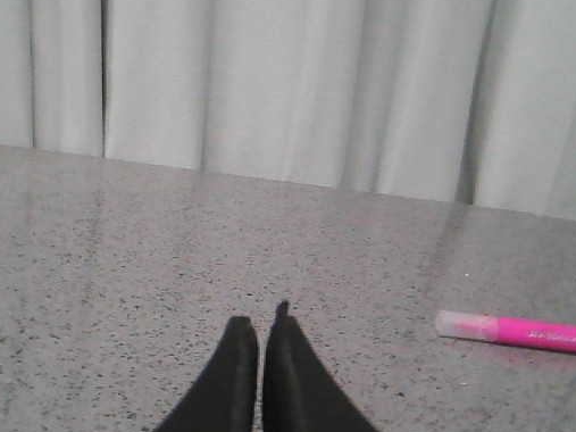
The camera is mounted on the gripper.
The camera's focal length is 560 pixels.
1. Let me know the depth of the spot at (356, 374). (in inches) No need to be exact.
About 12 in.
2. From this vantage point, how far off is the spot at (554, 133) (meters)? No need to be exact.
About 0.62 m.
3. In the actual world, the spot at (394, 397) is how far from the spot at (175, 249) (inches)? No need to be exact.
About 8 in.
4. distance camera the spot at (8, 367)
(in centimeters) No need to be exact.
About 26 cm.
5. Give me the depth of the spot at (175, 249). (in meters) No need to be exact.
About 0.40 m.
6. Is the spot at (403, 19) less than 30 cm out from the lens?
No.
